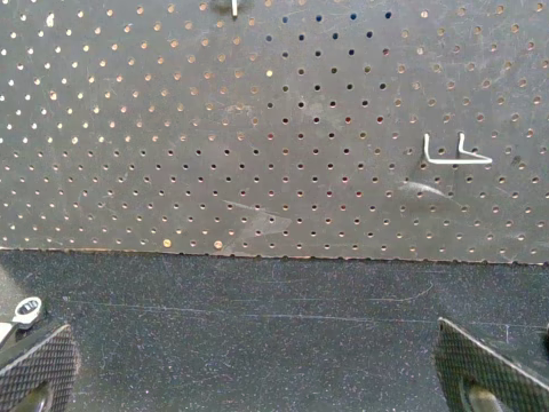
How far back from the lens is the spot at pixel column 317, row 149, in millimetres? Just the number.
326
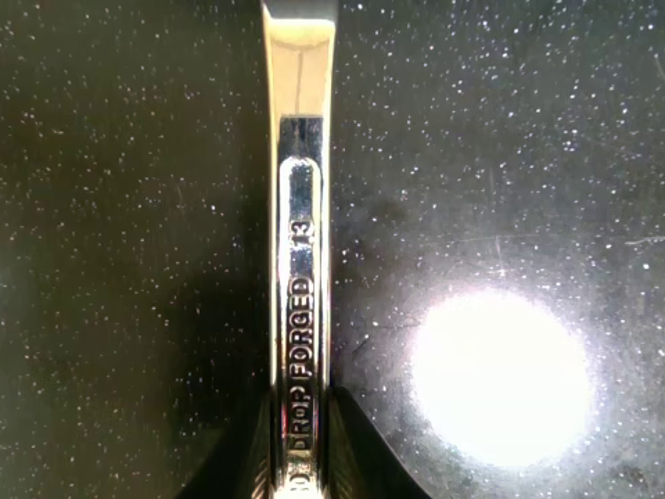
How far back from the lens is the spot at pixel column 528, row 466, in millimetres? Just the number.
105
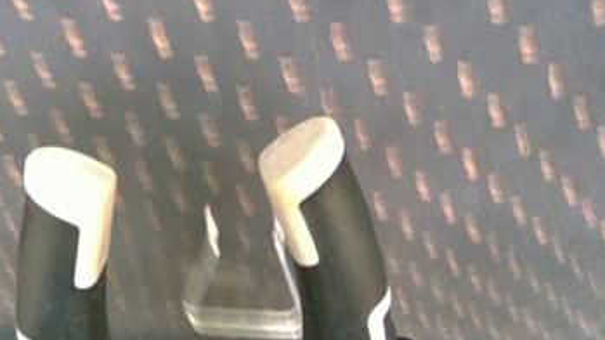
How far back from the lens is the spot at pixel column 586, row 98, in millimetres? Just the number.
193
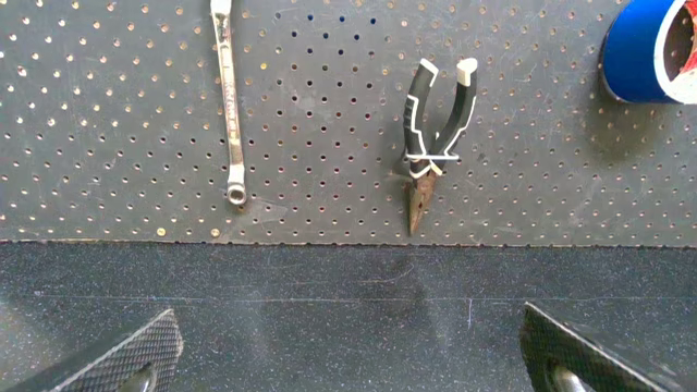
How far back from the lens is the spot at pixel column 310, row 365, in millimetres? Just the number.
247
